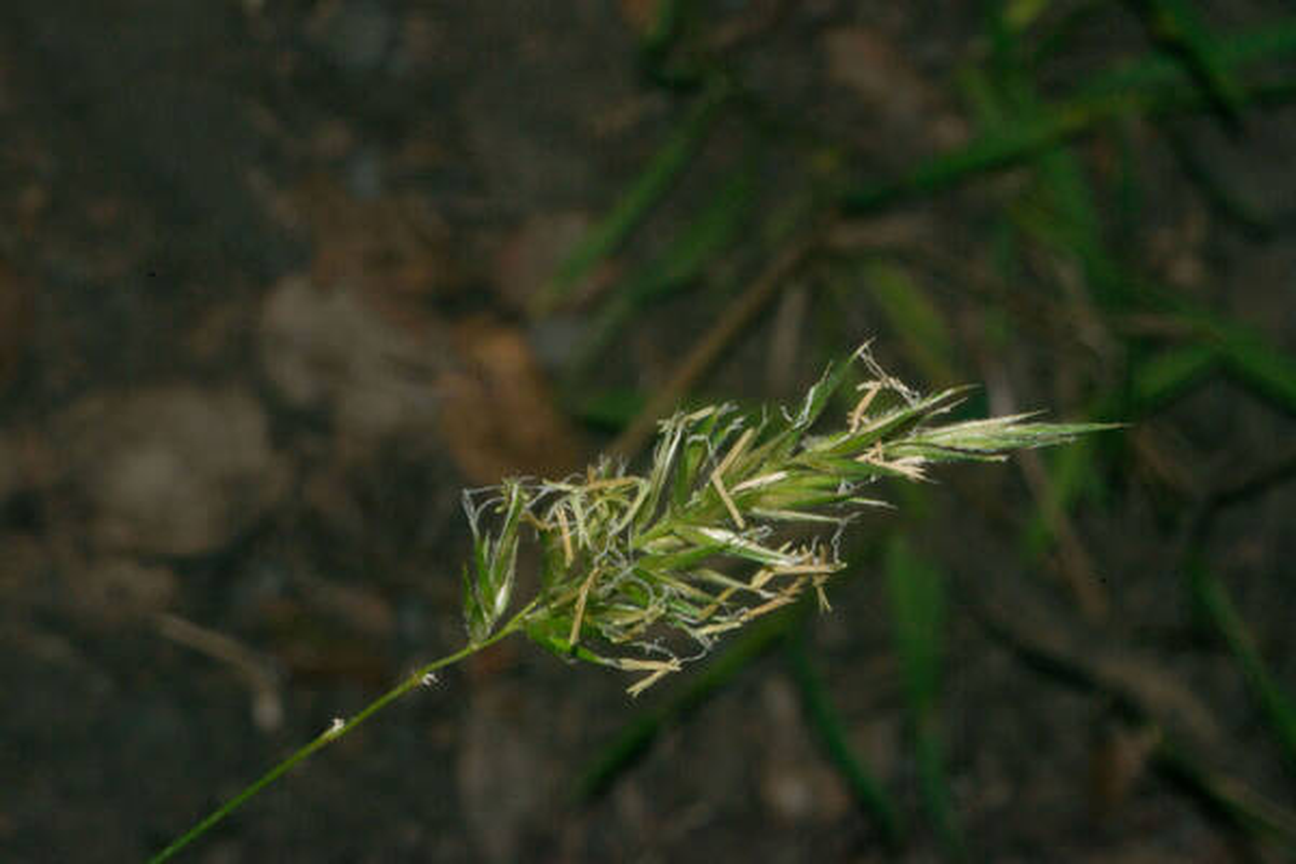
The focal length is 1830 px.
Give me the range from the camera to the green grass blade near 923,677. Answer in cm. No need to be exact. 20 cm
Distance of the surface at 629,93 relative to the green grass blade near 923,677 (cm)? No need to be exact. 7 cm
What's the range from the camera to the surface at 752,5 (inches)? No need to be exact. 8 in
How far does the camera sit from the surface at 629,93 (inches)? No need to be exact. 8 in
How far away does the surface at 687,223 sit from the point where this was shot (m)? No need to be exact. 0.21 m
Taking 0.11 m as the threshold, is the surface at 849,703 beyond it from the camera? Yes
